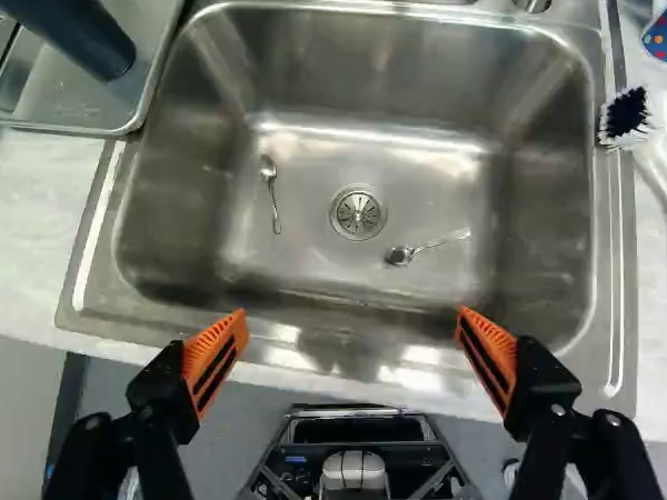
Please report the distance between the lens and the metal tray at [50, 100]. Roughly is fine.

Its depth is about 36 centimeters.

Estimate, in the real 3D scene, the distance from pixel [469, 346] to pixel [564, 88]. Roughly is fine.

About 39 centimeters, straight-line.

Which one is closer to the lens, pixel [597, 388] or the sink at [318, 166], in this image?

The nearer one is pixel [597, 388].

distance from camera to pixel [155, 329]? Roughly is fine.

The depth is 29 centimeters.

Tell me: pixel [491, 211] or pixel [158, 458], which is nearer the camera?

Pixel [158, 458] is nearer the lens.

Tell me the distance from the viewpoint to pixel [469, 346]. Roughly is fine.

That's 16 centimeters.

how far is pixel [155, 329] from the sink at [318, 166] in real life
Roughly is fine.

Just about 39 centimeters.

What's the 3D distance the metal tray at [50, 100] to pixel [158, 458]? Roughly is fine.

Somewhere around 50 centimeters.

